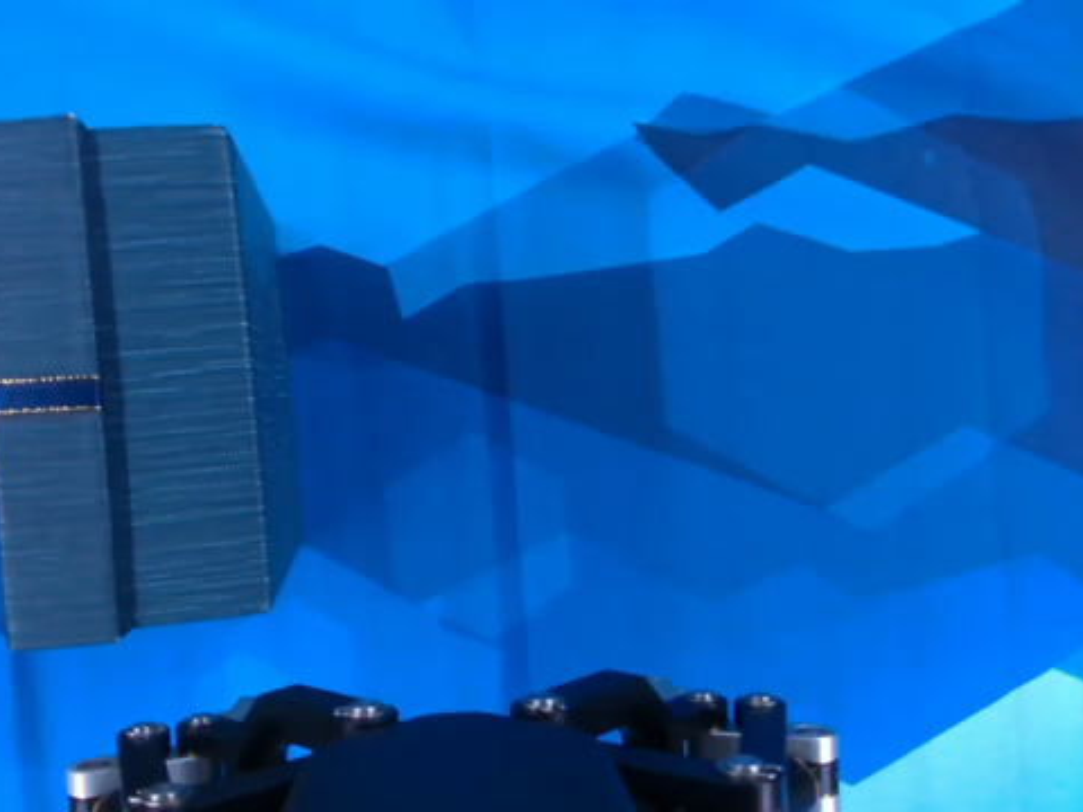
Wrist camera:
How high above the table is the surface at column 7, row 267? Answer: It's 151 mm up.
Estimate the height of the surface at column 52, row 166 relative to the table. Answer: Its height is 150 mm.
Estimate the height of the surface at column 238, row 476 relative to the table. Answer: It's 142 mm up.
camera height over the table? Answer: The camera is at 444 mm.
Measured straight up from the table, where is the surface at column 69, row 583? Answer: It's 151 mm up.
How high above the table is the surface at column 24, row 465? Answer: Its height is 151 mm.
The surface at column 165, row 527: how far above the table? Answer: Its height is 145 mm.
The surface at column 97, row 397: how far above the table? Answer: Its height is 150 mm.
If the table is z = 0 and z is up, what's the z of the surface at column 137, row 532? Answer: Its height is 146 mm.
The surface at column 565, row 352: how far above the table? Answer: Its height is 0 mm.
